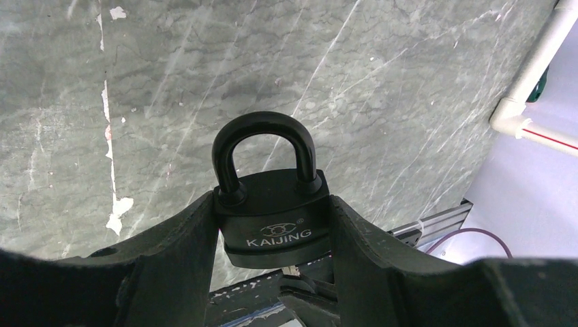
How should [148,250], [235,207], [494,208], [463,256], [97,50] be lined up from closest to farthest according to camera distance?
1. [148,250]
2. [235,207]
3. [97,50]
4. [494,208]
5. [463,256]

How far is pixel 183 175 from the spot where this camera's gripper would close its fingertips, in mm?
105

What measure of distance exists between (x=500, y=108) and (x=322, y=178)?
17.72 inches

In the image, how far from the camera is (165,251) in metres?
0.079

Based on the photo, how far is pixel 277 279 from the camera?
363mm

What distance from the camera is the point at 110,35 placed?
0.157 meters

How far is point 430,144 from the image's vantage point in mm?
405

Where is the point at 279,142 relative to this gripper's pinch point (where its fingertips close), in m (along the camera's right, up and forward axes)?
(-0.002, 0.038, 0.108)

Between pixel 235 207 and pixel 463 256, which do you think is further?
pixel 463 256

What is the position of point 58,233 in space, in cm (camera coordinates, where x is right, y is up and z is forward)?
(-15.3, -4.5, 19.5)

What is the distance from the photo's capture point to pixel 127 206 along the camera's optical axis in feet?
0.692

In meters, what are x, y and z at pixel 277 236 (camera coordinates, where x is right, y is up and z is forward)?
(-0.005, -0.033, 0.138)

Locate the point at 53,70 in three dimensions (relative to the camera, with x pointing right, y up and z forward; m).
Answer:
(-0.123, 0.050, 0.152)

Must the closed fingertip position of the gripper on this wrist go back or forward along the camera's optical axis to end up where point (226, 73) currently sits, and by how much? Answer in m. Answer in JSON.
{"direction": "forward", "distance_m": 0.053}

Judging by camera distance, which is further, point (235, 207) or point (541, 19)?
point (541, 19)

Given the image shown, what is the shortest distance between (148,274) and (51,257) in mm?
188

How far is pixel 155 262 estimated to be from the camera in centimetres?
7.2

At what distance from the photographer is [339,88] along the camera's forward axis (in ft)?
0.866

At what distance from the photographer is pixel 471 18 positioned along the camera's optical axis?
0.317 meters

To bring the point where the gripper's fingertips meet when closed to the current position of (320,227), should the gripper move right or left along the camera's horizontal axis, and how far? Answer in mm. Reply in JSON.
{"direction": "right", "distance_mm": 22}

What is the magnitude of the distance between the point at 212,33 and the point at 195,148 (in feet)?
0.265

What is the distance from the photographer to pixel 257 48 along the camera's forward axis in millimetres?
205

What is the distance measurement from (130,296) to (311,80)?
21.4 centimetres

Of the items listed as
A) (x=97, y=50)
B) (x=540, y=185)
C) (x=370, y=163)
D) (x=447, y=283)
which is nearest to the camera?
(x=447, y=283)

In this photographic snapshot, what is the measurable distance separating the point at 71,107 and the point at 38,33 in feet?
0.127

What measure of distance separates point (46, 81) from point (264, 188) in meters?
0.129

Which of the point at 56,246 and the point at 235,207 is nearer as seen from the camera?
the point at 235,207
